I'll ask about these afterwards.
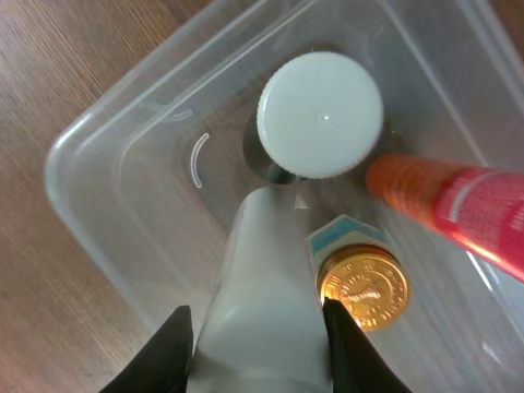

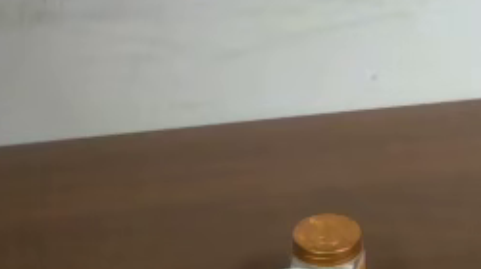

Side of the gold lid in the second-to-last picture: right.
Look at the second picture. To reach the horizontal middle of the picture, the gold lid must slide left.
